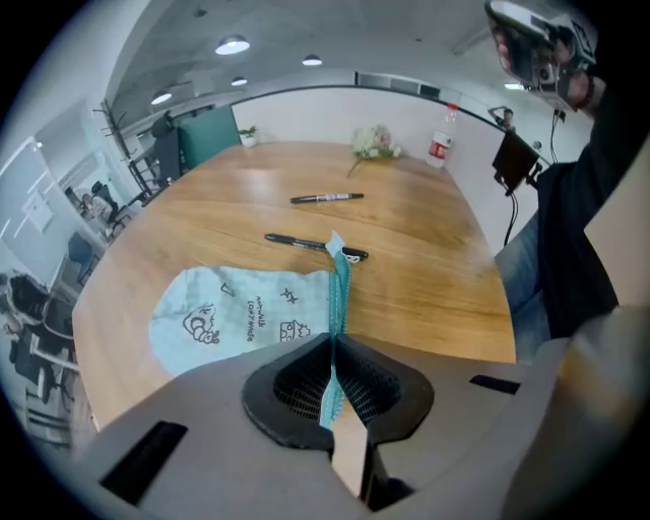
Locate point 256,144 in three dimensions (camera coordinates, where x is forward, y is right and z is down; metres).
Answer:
(0.601, -0.358, -0.561)

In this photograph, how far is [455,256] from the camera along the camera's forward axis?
20.9cm

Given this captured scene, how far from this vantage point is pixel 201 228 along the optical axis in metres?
0.248

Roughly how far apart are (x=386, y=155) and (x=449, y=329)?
1.780 feet

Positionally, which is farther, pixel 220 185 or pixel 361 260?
pixel 220 185

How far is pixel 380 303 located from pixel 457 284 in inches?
4.85

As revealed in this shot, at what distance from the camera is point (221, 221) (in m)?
0.255

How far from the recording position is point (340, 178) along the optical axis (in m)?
0.347

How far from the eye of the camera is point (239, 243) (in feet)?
0.731

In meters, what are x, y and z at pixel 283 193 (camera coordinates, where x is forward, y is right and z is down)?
(0.306, -0.099, -0.143)

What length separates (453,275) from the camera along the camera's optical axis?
189 millimetres

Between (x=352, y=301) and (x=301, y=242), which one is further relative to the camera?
(x=301, y=242)

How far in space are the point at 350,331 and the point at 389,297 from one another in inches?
2.44

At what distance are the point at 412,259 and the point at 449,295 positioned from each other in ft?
0.231

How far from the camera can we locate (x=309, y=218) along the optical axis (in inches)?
10.02

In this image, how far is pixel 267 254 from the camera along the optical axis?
0.210 m

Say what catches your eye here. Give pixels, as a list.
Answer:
- pencil pouch [234, 316]

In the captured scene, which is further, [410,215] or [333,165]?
[333,165]
